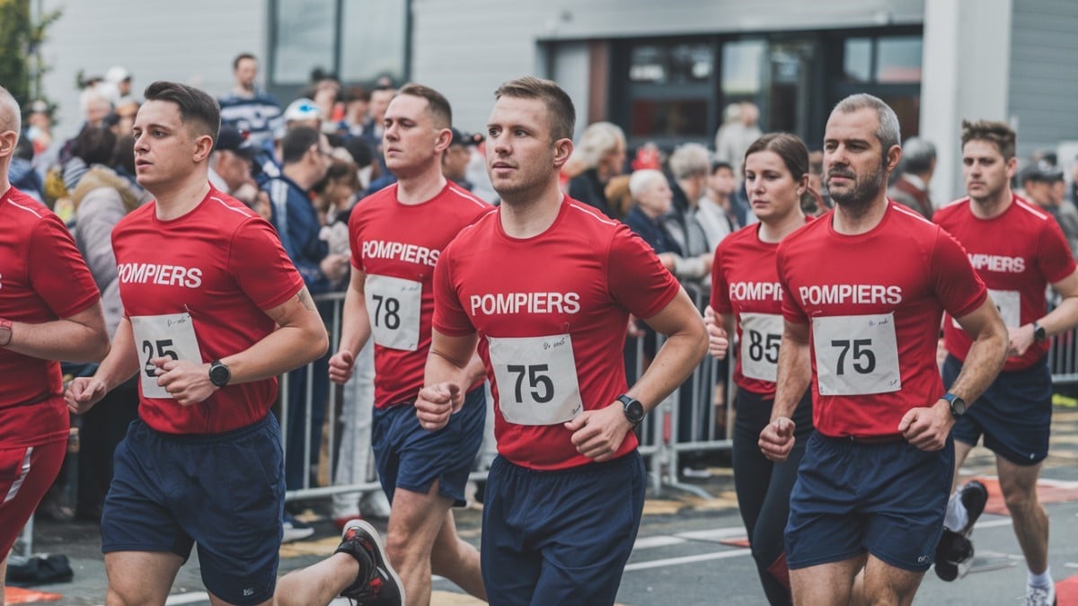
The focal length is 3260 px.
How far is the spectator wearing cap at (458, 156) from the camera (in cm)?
1904.6
